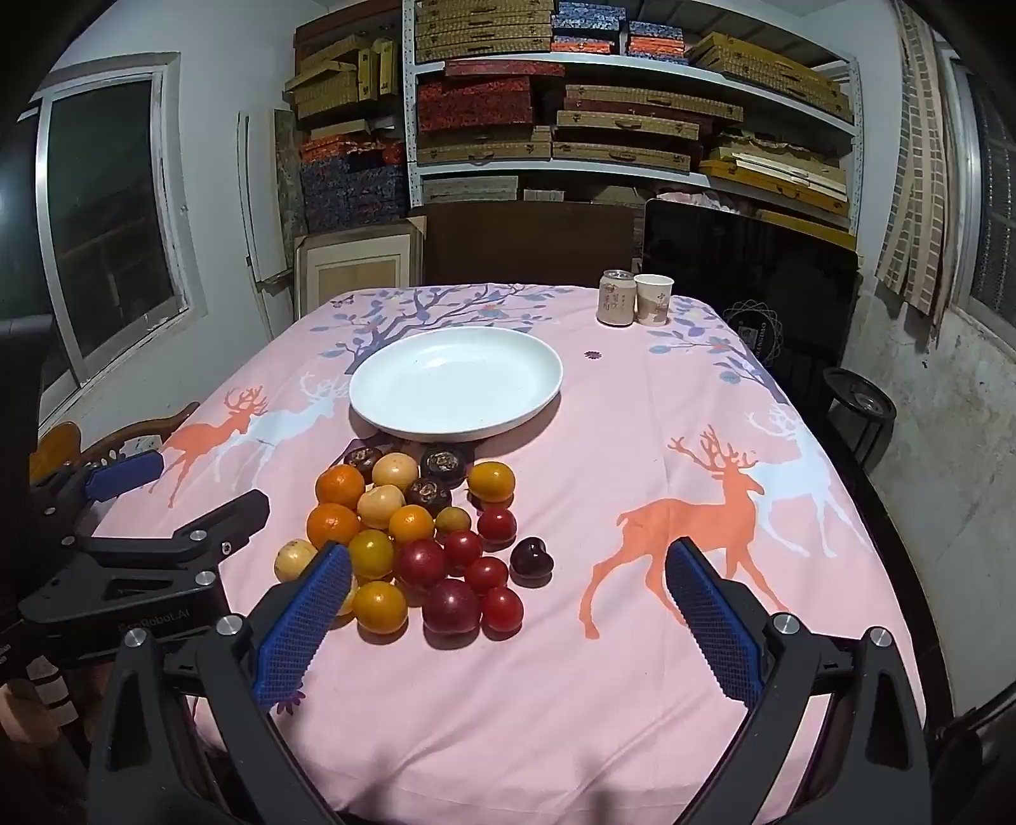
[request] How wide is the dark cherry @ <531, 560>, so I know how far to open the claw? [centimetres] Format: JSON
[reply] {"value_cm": 3.0}
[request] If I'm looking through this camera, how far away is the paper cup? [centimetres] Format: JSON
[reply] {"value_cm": 60.8}
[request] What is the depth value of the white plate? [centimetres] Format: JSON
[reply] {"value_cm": 49.3}
